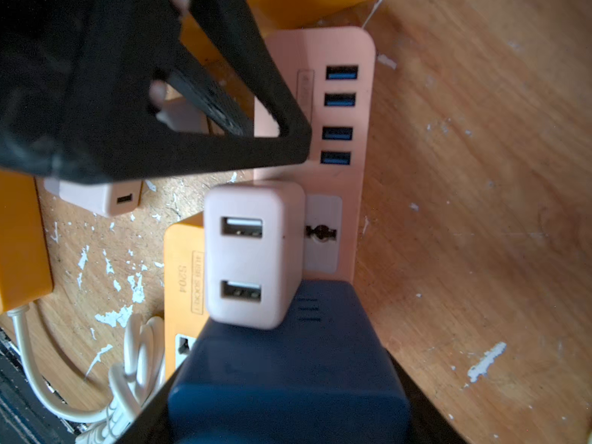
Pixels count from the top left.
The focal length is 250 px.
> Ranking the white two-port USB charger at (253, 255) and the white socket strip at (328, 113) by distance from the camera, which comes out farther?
the white socket strip
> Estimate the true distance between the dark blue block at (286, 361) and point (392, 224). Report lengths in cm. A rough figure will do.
10 cm
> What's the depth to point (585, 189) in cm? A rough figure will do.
12 cm
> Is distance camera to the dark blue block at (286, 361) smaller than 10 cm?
yes
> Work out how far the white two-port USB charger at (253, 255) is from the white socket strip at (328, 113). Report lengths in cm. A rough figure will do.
7 cm
